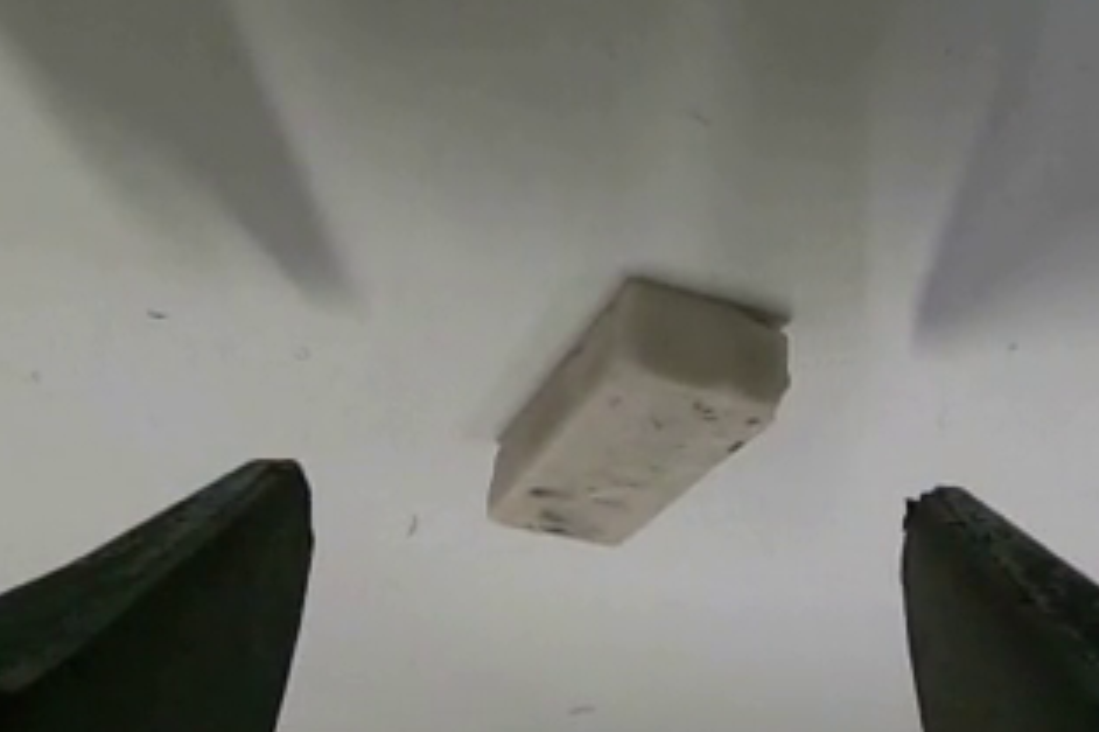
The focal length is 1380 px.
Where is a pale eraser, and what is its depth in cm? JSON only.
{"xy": [673, 376], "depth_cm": 15.7}
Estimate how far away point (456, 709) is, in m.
0.364
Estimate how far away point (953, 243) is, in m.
0.143
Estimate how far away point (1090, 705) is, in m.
0.083
